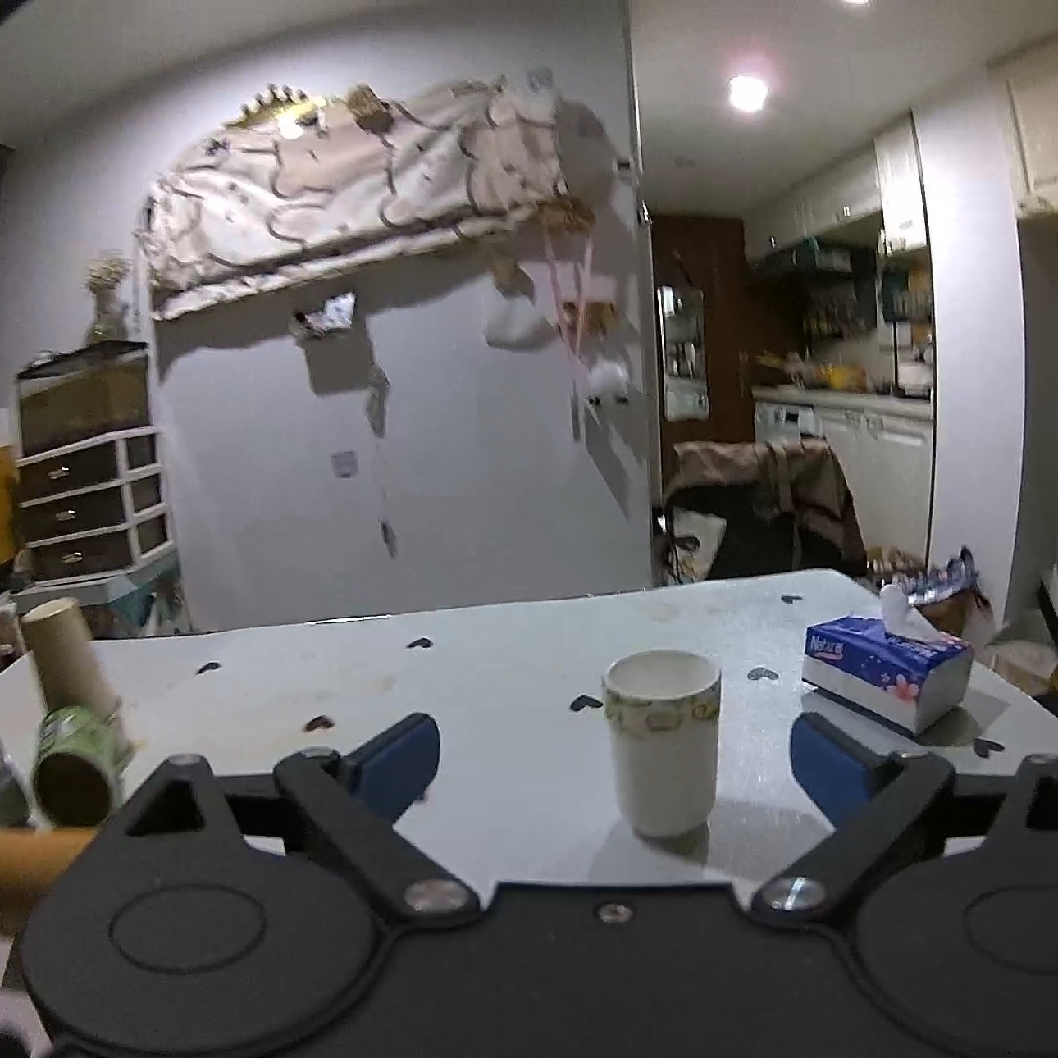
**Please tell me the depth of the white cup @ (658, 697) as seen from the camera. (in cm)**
30.9

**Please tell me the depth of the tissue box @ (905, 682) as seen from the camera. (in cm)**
40.8

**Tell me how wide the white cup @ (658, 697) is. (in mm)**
58

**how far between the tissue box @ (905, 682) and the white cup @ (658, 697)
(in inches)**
8.4

